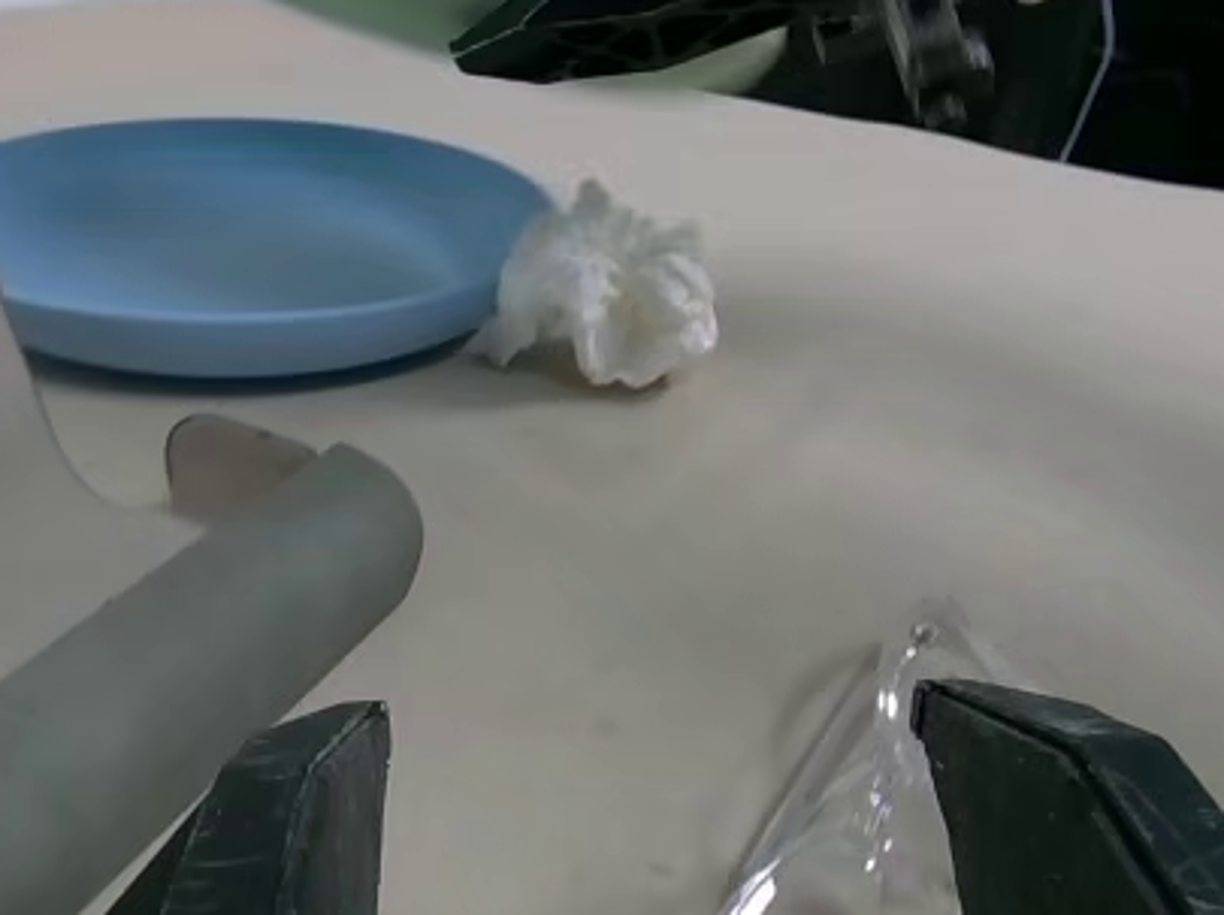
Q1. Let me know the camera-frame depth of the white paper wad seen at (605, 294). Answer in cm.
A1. 29.9 centimeters

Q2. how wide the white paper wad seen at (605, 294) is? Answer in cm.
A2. 5.8 centimeters

